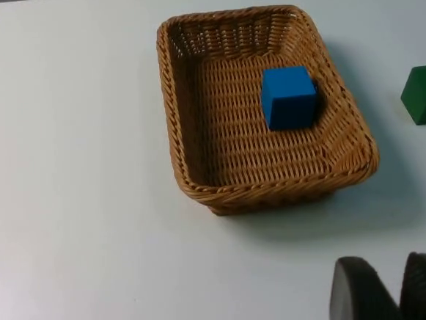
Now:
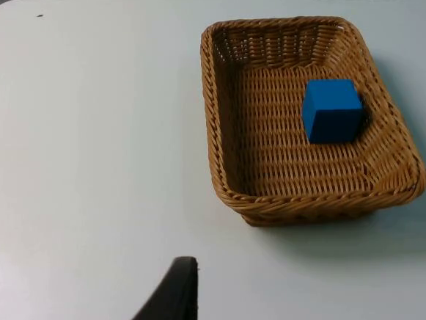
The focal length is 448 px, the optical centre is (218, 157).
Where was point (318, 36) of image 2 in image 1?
[272, 25]
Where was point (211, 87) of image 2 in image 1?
[169, 83]
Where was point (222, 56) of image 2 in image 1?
[180, 51]
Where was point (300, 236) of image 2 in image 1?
[265, 222]
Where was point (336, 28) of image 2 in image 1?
[289, 16]
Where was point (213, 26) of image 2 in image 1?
[168, 21]
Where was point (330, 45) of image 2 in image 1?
[284, 33]
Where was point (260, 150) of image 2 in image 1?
[222, 141]
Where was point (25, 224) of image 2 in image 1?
out of view
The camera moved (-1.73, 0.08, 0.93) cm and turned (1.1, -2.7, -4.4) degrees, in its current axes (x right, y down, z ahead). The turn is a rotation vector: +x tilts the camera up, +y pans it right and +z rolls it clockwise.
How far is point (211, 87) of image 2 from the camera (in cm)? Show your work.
In image 1: (169, 83)
Lens distortion: small
Without the rotation = (169, 83) rotated by (-1.1, 2.7, 4.4) degrees = (196, 89)
Parallax in x = 196 - 211 = -15 px
Pixels from centre = 196 - 218 = -22 px
Depth = (focal length * move right - pixels from centre * move ahead) / parallax = (448 * (-1.73) - (-22) * 0.93) / (-15) = (-775.04 - (-20.46)) / (-15) = -754.58 / (-15) = 50.3 cm
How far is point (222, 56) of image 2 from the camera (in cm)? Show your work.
In image 1: (180, 51)
Lens distortion: small
Without the rotation = (180, 51) rotated by (-1.1, 2.7, 4.4) degrees = (209, 59)
Parallax in x = 209 - 222 = -13 px
Pixels from centre = 209 - 218 = -9 px
Depth = (focal length * move right - pixels from centre * move ahead) / parallax = (448 * (-1.73) - (-9) * 0.93) / (-13) = (-775.04 - (-8.37)) / (-13) = -766.67 / (-13) = 59.0 cm
